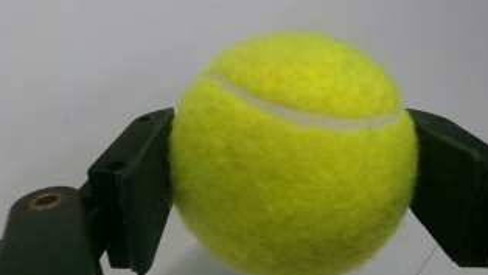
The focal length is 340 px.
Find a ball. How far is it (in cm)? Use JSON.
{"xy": [294, 157], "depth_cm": 7.7}
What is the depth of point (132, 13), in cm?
22.4
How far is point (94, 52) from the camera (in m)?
0.203
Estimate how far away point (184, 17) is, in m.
0.231
